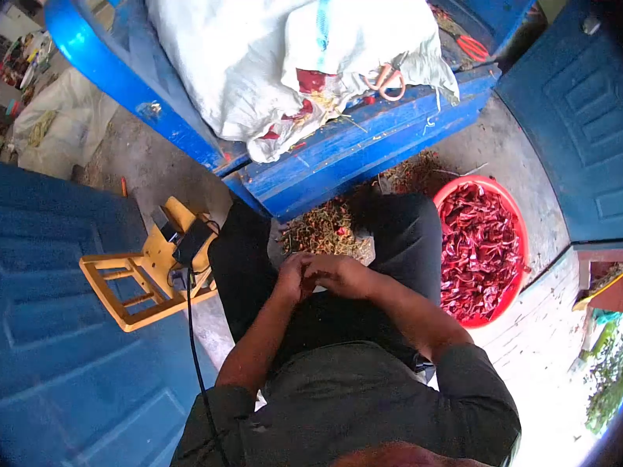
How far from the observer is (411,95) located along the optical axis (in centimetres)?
44.9

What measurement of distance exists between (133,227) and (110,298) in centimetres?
58.9

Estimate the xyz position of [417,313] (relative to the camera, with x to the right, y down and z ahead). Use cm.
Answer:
(19.9, 14.7, 39.8)

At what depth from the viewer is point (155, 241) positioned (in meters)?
0.709

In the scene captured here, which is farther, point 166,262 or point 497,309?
point 497,309

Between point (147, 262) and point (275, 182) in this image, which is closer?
point (275, 182)

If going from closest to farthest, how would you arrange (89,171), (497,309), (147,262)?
(147,262), (497,309), (89,171)

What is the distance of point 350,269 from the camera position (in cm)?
45.0

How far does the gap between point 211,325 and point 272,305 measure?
71.3 cm

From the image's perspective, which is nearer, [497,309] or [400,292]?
[400,292]

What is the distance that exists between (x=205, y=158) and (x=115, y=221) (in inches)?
33.81

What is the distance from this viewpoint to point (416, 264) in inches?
19.97

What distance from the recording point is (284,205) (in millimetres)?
639

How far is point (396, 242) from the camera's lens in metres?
0.533

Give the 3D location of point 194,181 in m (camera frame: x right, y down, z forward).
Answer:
(-0.562, -0.254, 1.039)

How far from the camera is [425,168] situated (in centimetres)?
102.1

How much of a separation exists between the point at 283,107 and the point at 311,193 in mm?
277

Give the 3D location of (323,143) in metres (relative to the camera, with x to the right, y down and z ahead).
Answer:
(0.026, -0.180, 0.461)

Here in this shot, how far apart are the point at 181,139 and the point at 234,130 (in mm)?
130

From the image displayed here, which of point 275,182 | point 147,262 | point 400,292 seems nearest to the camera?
point 400,292

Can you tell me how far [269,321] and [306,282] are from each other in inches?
4.64

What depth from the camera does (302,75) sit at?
44.6 cm

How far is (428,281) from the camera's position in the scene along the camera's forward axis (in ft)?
1.657
